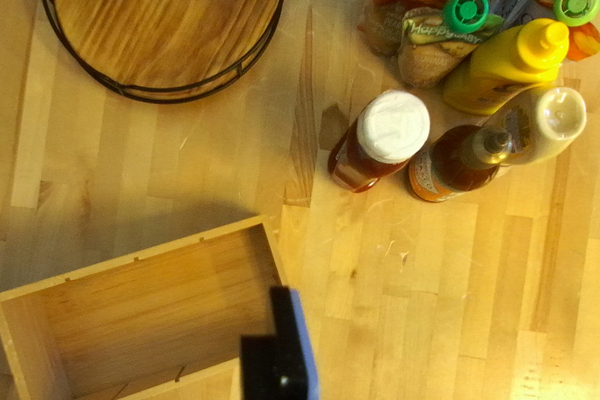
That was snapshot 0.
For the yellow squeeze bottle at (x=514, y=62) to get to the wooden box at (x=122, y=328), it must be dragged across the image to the left.
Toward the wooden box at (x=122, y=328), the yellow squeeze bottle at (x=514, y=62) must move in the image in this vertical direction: down.
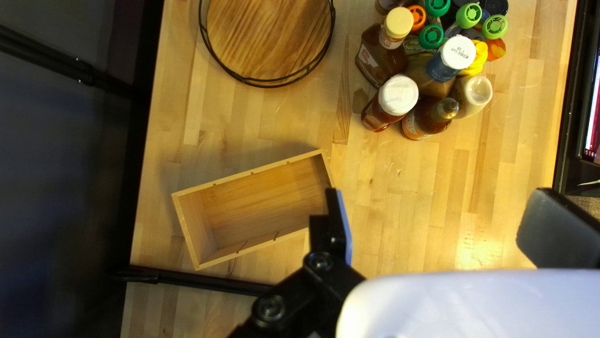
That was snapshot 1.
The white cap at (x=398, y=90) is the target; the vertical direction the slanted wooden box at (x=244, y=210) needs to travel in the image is up.
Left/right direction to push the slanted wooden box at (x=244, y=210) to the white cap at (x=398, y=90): right.
